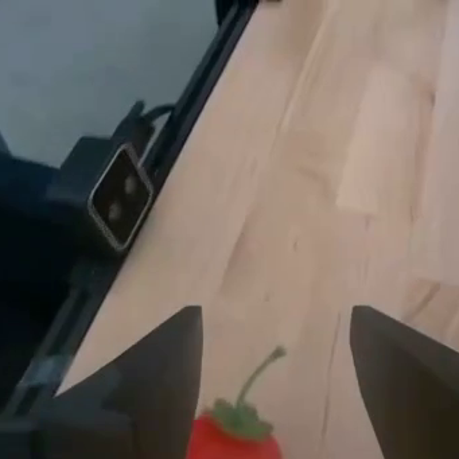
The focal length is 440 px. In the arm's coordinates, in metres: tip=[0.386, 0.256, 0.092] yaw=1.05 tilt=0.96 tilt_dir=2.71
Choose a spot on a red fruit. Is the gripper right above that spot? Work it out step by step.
Red fruit: pixel (234, 451)
Where the gripper would land: (295, 413)
Gap right in the image ~ -0.022 m
Gap up in the image ~ -0.021 m
Image right, in the arm's axes = (cos(yaw), sin(yaw)) = (cos(1.05), sin(1.05)) = (0.498, 0.867)
Image up, in the arm's axes = (-sin(yaw), cos(yaw)) = (-0.867, 0.498)
Move = gap right * image right + gap up * image up = -0.022 * (0.498, 0.867) + (-0.021) * (-0.867, 0.498) = (0.007, -0.030) m
Goal = tip + move = (0.386, 0.256) + (0.007, -0.030) = (0.393, 0.226) m
Distance to move = sqrt(0.007**2 + (-0.030)**2) = 0.031 m
Lined up (within 0.02 m)? 0.031 >= 0.02, so no
